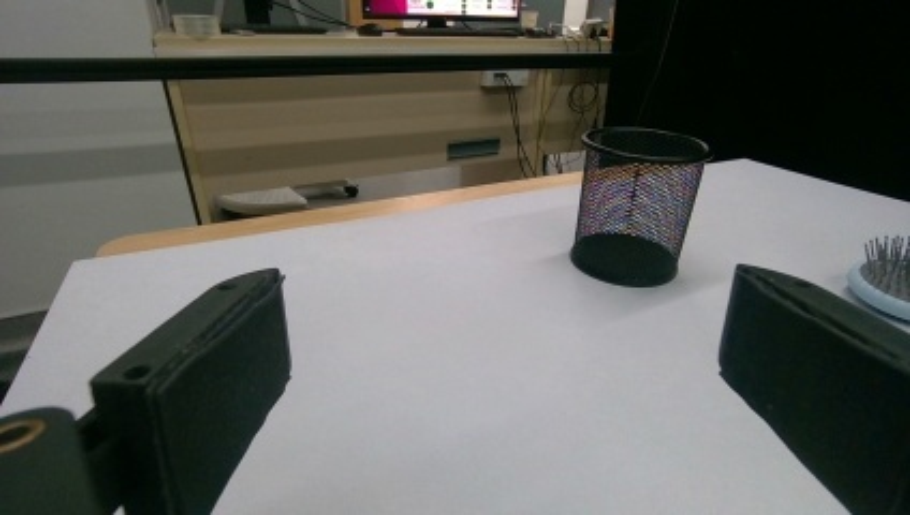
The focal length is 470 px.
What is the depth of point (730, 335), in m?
0.09
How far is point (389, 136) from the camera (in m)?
1.52
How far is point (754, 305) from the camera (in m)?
0.09
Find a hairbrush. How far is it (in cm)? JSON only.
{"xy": [881, 275], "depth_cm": 33.2}
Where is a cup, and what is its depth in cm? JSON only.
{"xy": [642, 162], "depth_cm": 30.0}
